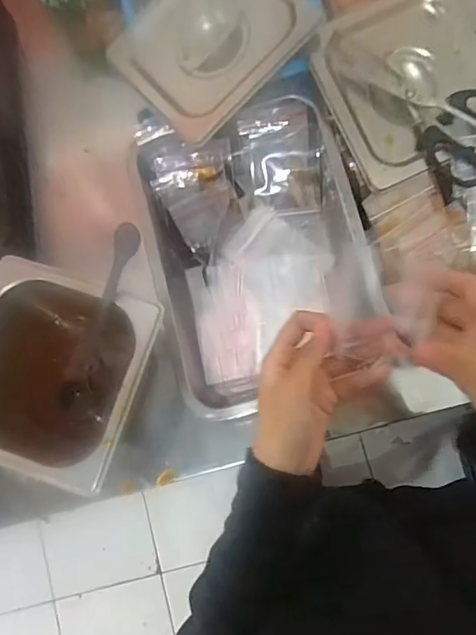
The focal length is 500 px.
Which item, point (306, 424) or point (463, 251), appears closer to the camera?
point (306, 424)

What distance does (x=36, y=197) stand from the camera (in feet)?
1.959

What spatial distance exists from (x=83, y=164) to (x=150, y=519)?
0.983 metres

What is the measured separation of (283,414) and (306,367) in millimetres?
35

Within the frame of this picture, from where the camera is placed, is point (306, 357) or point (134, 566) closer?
point (306, 357)

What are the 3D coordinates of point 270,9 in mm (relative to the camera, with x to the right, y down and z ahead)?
(31, -291, 521)

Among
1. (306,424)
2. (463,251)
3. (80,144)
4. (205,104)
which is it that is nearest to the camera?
(306,424)

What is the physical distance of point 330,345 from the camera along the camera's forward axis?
1.084 feet

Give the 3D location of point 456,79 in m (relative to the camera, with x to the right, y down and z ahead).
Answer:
(0.216, -0.231, 0.522)

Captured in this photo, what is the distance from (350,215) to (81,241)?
0.990ft

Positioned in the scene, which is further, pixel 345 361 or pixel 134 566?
pixel 134 566

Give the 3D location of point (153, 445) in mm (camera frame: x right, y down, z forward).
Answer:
(-90, 137, 526)

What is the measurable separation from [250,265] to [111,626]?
46.03 inches

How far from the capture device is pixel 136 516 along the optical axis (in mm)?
1288

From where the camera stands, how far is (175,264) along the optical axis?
544mm

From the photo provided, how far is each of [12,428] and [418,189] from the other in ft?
1.506

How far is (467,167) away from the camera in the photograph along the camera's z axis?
49.1cm

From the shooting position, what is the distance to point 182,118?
52.5cm

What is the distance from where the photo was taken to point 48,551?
1269 millimetres

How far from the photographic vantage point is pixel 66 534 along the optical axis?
1263mm

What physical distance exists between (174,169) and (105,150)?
0.377 ft

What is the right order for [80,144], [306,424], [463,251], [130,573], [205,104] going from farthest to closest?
[130,573] → [80,144] → [205,104] → [463,251] → [306,424]

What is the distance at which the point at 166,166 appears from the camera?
0.548 meters
